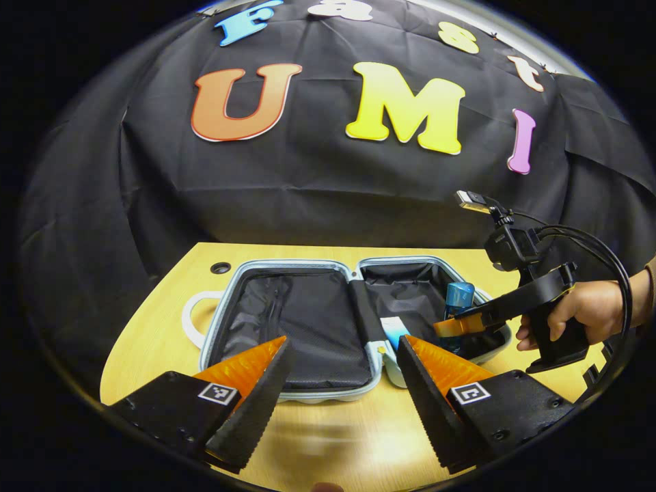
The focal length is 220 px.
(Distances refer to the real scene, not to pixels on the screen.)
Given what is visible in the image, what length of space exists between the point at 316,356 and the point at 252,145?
0.532 metres

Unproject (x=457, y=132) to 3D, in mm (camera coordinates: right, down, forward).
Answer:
(358, -375, 457)

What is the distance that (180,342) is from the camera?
0.253m

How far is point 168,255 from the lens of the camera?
583mm

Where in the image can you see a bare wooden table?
(139, 328)

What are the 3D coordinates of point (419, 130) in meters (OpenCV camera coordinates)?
(0.234, -0.350, 0.462)

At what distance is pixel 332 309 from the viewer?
13.11 inches

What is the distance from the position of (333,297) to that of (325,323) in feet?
0.218

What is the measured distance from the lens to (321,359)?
0.236 meters

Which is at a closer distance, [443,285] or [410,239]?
[443,285]

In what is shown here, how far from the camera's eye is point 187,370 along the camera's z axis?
0.208 metres

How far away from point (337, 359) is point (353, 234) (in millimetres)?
436

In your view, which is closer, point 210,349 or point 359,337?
point 210,349

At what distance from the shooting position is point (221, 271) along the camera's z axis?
459 millimetres

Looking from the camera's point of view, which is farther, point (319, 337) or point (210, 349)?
point (319, 337)

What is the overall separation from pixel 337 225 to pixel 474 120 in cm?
57.1

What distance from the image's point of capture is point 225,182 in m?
0.506

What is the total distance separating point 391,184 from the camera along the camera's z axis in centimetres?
53.6
